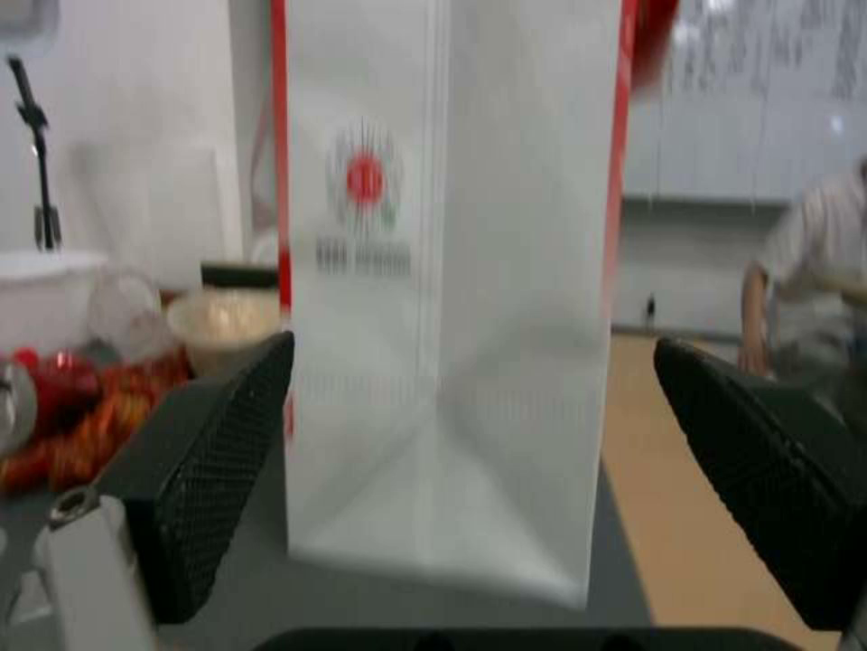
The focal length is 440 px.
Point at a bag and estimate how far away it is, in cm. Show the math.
Location: (451, 316)
Edges: (292, 304), (608, 304)
Apparent size = 608 - 292 = 316 px
Actual size: about 17.8 cm
Distance = focal length * actual size / apparent size = 440 * 17.8 / 316 = 24.8 cm
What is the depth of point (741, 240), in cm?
261.5
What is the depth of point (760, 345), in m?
1.563
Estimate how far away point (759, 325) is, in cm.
157.2
